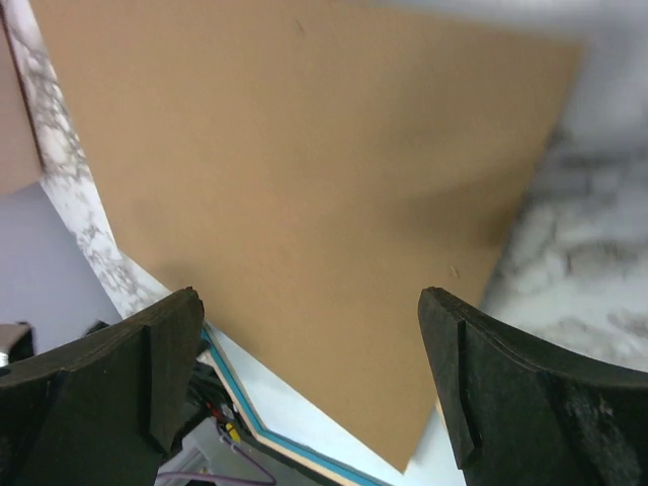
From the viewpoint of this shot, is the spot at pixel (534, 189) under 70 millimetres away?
No
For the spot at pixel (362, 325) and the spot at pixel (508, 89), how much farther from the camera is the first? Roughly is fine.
~110 millimetres
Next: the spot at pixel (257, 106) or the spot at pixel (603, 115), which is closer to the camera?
The spot at pixel (603, 115)
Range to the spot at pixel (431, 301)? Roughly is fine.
~133 millimetres
